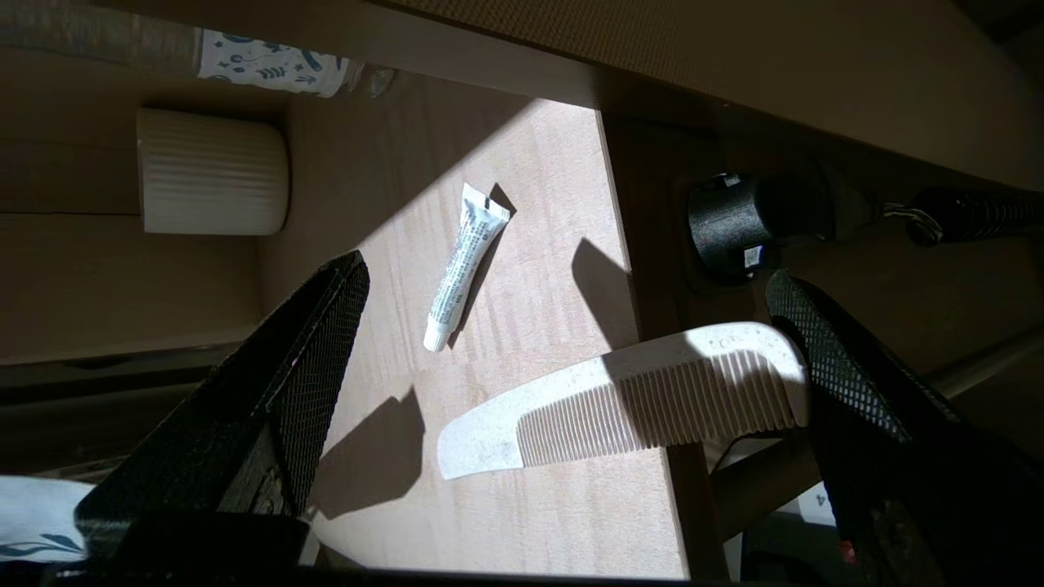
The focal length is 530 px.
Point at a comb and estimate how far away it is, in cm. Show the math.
Location: (629, 400)
Edges: (613, 351), (627, 453)
Apparent size = sqrt((627 - 613)**2 + (453 - 351)**2) = 103 px
Actual size ~ 2.8 cm
Distance from the camera = focal length * actual size / apparent size = 530 * 2.8 / 103 = 14.4 cm
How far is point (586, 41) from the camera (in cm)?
12.4
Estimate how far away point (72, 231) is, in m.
0.442
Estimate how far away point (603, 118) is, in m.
0.151
